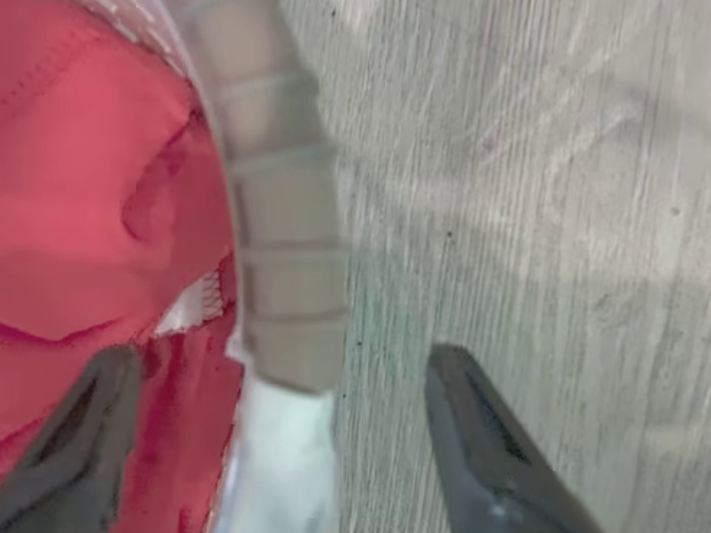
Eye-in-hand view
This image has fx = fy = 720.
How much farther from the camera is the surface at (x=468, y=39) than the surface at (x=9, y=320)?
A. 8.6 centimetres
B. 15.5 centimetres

A

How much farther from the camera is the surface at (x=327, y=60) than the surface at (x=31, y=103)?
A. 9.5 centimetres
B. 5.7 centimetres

A

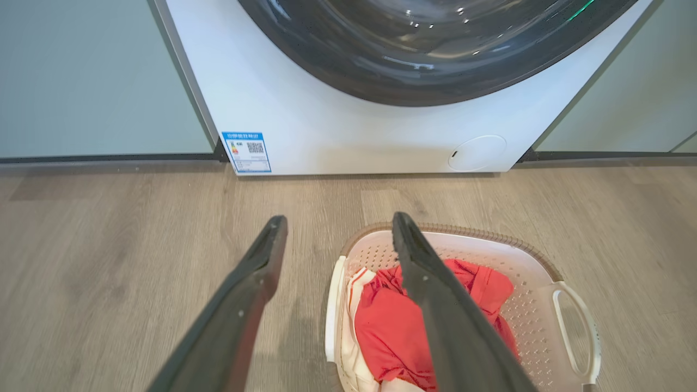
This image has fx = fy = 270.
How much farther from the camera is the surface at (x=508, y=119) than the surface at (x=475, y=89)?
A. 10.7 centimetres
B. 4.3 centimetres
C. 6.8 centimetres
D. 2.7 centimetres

A

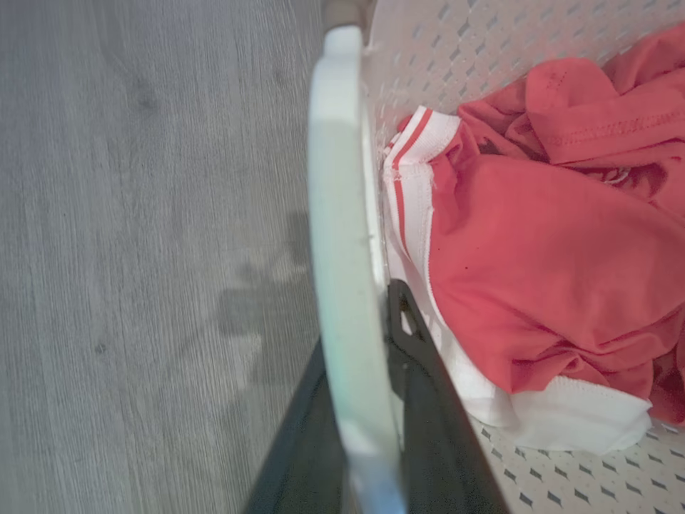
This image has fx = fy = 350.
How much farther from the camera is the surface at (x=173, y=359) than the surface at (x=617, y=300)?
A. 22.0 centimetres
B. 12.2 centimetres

A

